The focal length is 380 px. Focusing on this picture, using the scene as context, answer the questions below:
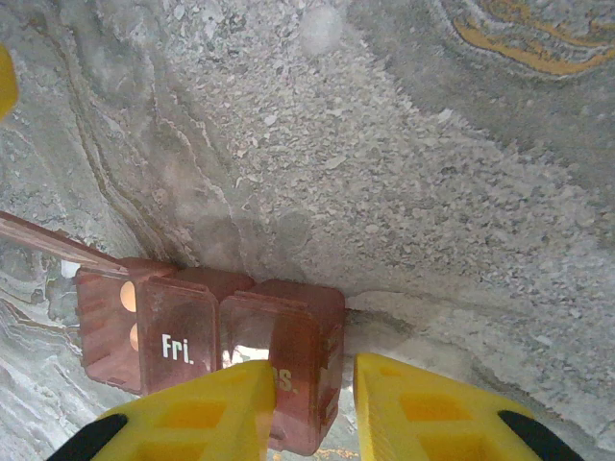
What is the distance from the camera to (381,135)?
9.6 centimetres

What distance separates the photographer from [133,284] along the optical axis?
4.29 inches

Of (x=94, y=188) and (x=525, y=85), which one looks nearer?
(x=525, y=85)

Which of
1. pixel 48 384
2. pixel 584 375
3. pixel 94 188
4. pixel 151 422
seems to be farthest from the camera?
pixel 48 384

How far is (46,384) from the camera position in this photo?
171mm

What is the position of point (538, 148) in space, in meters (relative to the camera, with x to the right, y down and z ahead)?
(0.051, -0.018, 0.083)

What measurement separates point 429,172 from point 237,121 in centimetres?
5.7

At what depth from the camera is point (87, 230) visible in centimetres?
14.4

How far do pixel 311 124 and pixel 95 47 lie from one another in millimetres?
87

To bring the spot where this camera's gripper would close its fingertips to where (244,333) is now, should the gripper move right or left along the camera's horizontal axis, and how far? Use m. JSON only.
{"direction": "left", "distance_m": 0.017}

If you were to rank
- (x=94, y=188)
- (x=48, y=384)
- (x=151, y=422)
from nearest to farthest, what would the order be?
(x=151, y=422)
(x=94, y=188)
(x=48, y=384)

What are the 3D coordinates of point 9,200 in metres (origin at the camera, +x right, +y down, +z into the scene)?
(-0.130, -0.013, 0.161)

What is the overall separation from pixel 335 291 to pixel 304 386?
27 millimetres

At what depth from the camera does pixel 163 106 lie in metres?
0.121

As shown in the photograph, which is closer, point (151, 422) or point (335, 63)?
point (151, 422)

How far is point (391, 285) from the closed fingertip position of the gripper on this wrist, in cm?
3.0

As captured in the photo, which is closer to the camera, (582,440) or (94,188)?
(582,440)

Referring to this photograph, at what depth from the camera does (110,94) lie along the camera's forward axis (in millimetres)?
130

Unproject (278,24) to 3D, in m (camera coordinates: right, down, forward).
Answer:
(-0.008, -0.057, 0.102)

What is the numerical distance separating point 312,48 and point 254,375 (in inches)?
3.26

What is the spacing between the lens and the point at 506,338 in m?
0.091

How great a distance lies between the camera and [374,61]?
0.307ft

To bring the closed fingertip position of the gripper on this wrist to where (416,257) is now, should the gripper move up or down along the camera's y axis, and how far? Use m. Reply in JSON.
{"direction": "up", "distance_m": 0.028}

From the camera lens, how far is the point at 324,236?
10.6cm

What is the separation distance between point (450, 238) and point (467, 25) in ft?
0.162

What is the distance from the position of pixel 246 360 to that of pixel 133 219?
71mm

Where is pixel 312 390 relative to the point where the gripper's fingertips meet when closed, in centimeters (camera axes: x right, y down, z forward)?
(0.0, 0.3, -0.4)
